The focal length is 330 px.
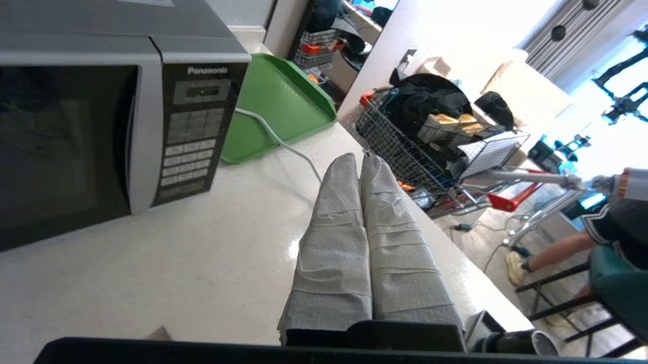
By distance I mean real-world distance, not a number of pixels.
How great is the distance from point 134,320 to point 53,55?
0.327 m

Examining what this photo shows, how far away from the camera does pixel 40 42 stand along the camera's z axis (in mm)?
263

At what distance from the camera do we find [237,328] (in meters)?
0.473

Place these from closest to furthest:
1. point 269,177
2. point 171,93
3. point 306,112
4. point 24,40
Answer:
point 24,40 < point 171,93 < point 269,177 < point 306,112

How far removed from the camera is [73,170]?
0.358m

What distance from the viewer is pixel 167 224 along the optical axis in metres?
0.525

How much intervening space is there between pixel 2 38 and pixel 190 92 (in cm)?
15.0

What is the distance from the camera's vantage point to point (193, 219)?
21.75 inches

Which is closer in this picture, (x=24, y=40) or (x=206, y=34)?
(x=24, y=40)

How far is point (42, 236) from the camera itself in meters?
0.404

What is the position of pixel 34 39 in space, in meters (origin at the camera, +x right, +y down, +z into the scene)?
(-0.238, -0.118, 0.262)

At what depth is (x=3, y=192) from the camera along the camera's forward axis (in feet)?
1.076

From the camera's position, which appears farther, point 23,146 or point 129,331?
point 129,331

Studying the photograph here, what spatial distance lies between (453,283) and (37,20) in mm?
727

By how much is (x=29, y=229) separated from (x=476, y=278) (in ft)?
2.523

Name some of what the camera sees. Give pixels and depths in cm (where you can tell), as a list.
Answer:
- green plastic tray [276, 108]: 87.4 cm
- white cable [282, 143]
- wire cart [431, 136]

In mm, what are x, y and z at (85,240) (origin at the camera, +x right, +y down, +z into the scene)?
(-339, 80, 454)

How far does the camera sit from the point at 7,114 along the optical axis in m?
0.277
